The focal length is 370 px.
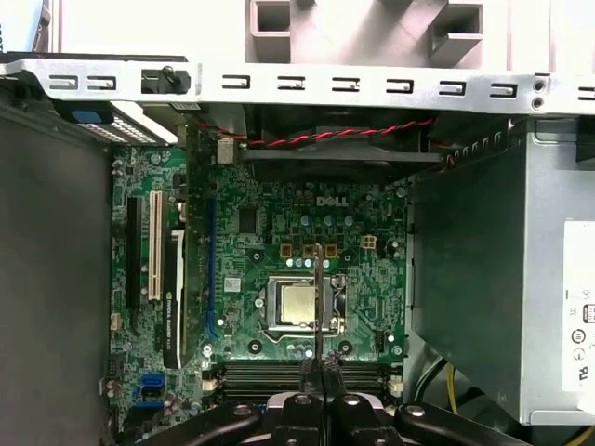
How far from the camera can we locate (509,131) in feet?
0.589

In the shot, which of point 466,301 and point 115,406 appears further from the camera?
point 115,406

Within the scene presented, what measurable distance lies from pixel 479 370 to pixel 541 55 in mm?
286

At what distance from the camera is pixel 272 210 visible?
30.5cm

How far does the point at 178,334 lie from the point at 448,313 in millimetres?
177

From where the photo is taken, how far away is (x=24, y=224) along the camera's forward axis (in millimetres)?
209

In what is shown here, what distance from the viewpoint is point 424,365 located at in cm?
31.6

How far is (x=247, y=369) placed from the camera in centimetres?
30.3

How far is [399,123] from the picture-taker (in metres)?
0.165

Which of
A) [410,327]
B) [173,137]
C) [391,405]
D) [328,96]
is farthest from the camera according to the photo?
[410,327]

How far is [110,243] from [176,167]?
0.274 ft

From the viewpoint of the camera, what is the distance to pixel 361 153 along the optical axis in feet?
0.533

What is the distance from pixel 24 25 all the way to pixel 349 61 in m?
0.262

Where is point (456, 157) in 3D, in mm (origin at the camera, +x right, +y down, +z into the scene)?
(103, -46, 237)

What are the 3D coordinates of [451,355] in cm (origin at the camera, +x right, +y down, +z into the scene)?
(10.2, 8.3, 24.0)

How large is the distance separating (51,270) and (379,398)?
0.259 metres

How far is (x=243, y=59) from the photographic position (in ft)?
1.034

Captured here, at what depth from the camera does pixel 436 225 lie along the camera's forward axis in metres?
0.269

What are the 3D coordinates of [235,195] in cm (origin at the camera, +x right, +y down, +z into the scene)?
(-5.0, -2.7, 30.4)

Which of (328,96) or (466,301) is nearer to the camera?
(328,96)

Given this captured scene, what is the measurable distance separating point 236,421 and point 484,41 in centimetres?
35.8

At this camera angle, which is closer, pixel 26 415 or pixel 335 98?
pixel 335 98

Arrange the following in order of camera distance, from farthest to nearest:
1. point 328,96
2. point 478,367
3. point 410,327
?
point 410,327 → point 478,367 → point 328,96
